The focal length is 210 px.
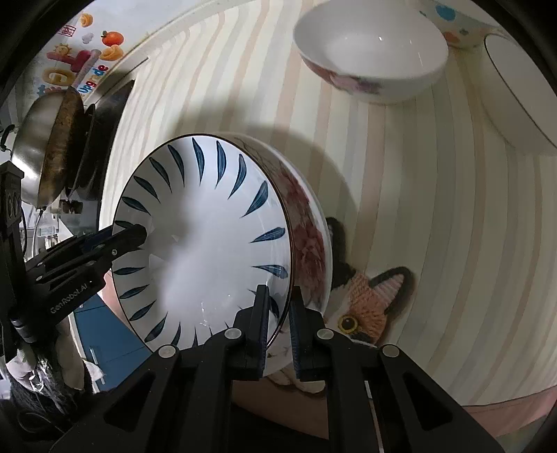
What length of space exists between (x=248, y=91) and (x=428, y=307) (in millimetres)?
258

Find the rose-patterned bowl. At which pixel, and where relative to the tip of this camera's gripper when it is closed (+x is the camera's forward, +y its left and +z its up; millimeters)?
(308, 240), offset (-15, -15, 34)

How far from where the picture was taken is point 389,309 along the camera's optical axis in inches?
5.52

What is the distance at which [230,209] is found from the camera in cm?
15.0

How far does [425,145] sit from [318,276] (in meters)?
0.13

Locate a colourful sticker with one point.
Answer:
(80, 66)

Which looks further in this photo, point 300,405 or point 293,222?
point 300,405

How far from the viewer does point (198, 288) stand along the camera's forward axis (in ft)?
0.54

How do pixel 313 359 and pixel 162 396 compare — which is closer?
pixel 162 396

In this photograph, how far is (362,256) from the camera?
149 mm

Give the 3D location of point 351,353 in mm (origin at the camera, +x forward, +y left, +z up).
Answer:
(63, -26, -41)

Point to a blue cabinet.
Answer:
[108, 338]

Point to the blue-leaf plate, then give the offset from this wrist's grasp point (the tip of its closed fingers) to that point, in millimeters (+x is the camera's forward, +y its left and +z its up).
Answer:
(205, 240), offset (32, 58, 32)

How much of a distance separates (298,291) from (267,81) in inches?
7.78

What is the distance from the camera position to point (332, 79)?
10.8 centimetres

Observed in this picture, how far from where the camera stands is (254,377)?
0.211ft

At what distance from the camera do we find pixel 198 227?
0.16 metres

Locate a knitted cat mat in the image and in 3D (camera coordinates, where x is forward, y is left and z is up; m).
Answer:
[369, 307], at (0.146, -0.069, -0.055)

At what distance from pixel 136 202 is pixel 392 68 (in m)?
0.27

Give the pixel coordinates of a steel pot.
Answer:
[38,138]

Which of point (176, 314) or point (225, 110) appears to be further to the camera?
point (225, 110)

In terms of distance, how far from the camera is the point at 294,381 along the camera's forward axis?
0.556 feet

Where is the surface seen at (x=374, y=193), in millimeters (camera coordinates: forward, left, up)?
(145, -72, 31)
